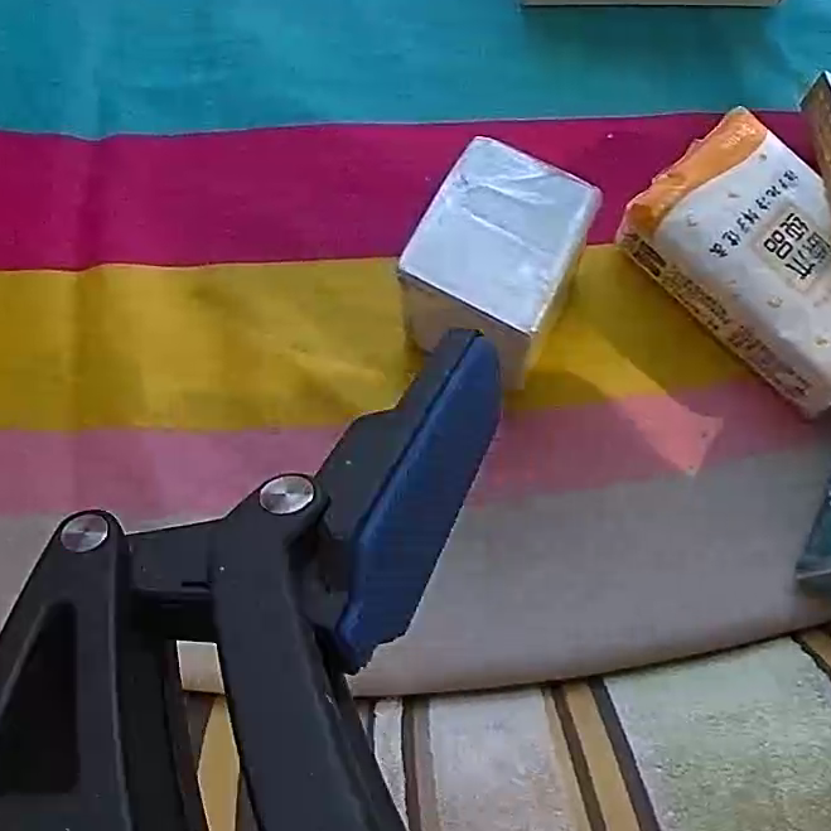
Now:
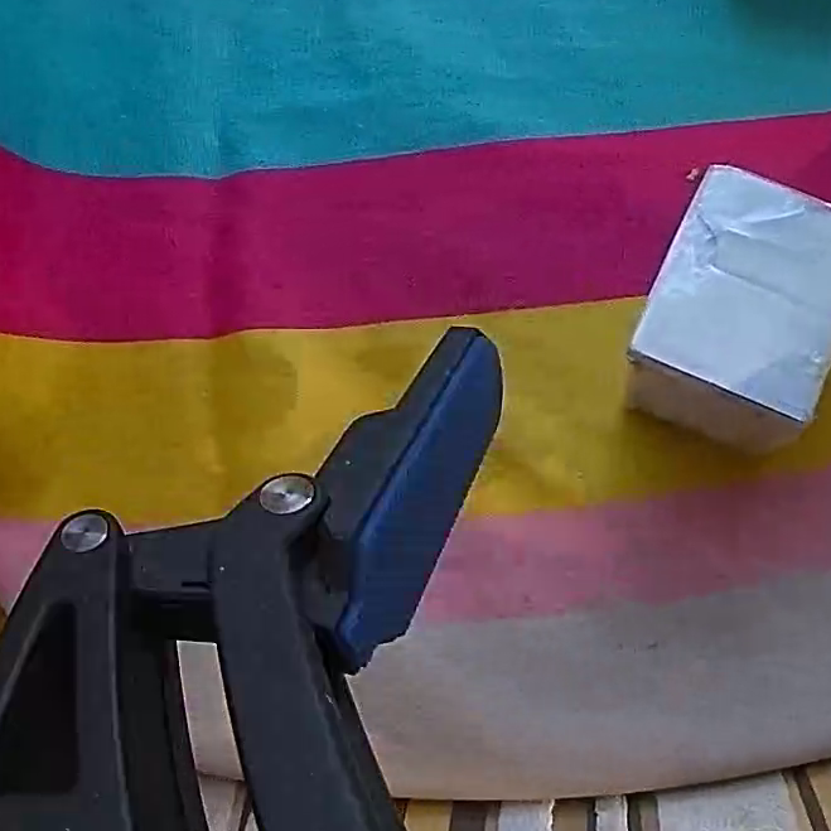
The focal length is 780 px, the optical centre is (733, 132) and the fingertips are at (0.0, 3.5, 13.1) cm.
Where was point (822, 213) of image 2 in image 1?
[560, 178]
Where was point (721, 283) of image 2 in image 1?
[467, 223]
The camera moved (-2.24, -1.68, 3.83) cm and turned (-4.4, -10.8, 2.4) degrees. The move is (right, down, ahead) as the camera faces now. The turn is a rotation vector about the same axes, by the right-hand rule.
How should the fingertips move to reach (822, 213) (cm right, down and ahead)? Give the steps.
In image 1: (560, 178)
Lens distortion: small
Corrected for the turn = (560, 178) rotated by (4.4, 10.8, -2.4) degrees = (711, 122)
Parallax in x = 711 - 822 = -111 px
Pixels from centre = 711 - 733 = -22 px
Depth = (focal length × move right - pixels from centre × move ahead) / parallax = (780 × (-2.24) - (-22) × 3.83) / (-111) = (-1747.2 - (-84.26)) / (-111) = -1662.94 / (-111) = 15.0 cm
Right of the camera = (x - centre x) × depth / focal length = (822 - 733) × 15.0 / 780 = 1.7 cm
Down from the camera = (y - centre y) × depth / focal length = (213 - 132) × 15.0 / 780 = 1.6 cm
From the fingertips = (right, down, depth) - fingertips = (1.7, 1.6, 15.0) - (0.0, 3.5, 13.1) = (1.7, -1.9, 1.9) cm
Would closing now pinch that exact spot? no
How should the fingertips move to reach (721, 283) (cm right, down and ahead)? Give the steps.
In image 1: (467, 223)
Lens distortion: small
Corrected for the turn = (467, 223) rotated by (4.4, 10.8, -2.4) degrees = (627, 167)
Parallax in y = 167 - 283 = -116 px
Pixels from centre = 167 - 132 = 35 px
Depth = (focal length × move down - pixels from centre × move ahead) / parallax = (780 × (-1.68) - 35 × 3.83) / (-116) = (-1310.4 - 134.05) / (-116) = -1444.45 / (-116) = 12.5 cm
Right of the camera = (x - centre x) × depth / focal length = (721 - 733) × 12.5 / 780 = -0.2 cm
Down from the camera = (y - centre y) × depth / focal length = (283 - 132) × 12.5 / 780 = 2.4 cm
From the fingertips = (right, down, depth) - fingertips = (-0.2, 2.4, 12.5) - (0.0, 3.5, 13.1) = (-0.2, -1.1, -0.6) cm
Would closing now pinch that exact spot? maybe
